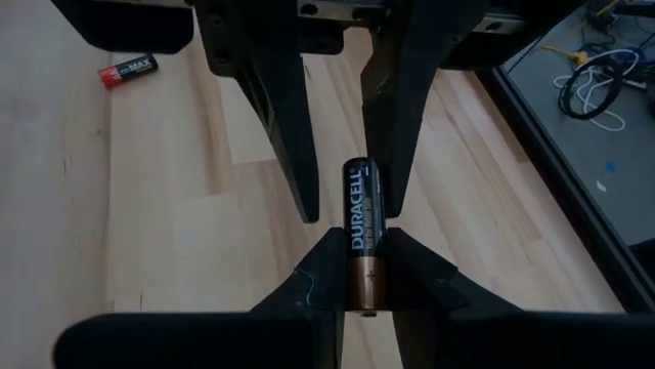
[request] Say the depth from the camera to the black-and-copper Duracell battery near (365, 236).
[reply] 0.099 m
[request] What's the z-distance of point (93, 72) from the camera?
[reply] 0.302 m
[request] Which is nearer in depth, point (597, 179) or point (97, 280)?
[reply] point (97, 280)
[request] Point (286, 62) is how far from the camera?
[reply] 0.102 m
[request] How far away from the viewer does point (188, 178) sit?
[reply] 0.267 m
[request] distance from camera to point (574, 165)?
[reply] 1.539 m
